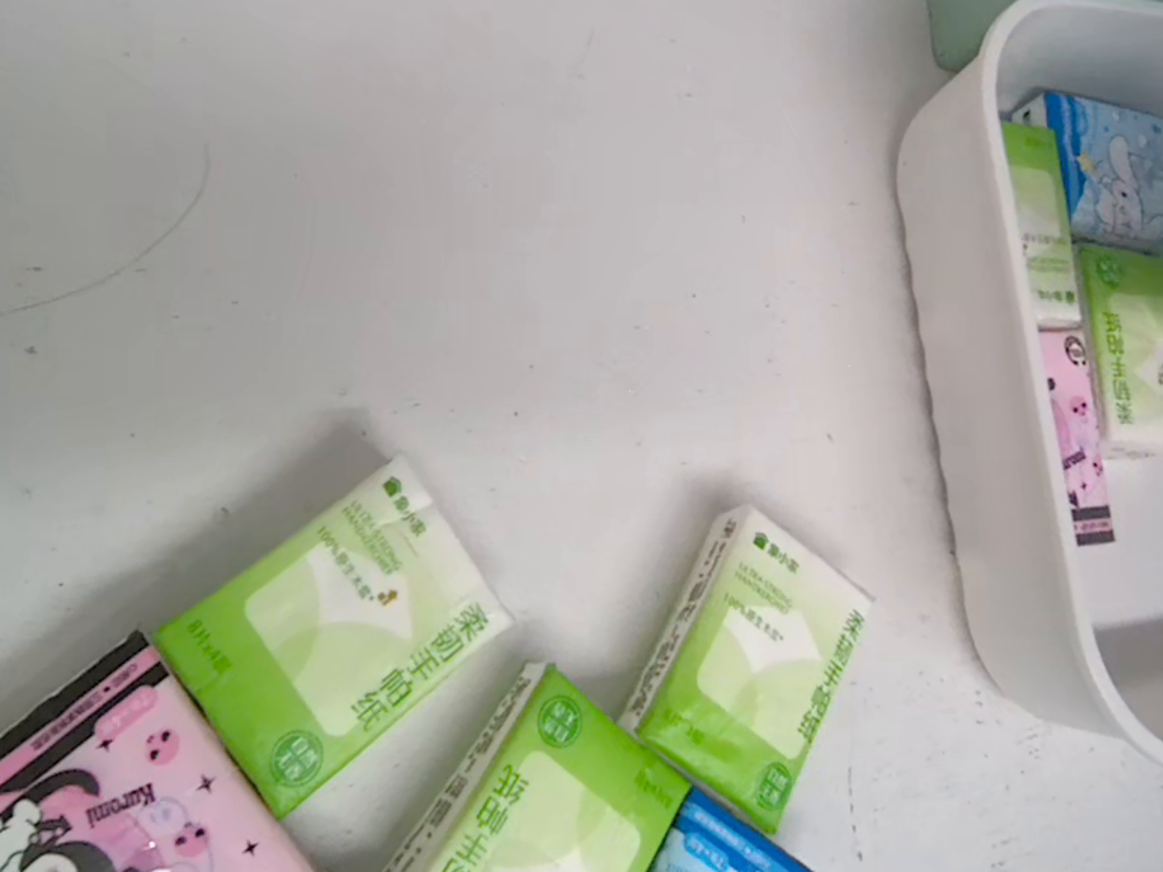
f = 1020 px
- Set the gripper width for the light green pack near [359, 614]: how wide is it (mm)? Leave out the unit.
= 51
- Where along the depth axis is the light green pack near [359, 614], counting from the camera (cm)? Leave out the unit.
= 25.9
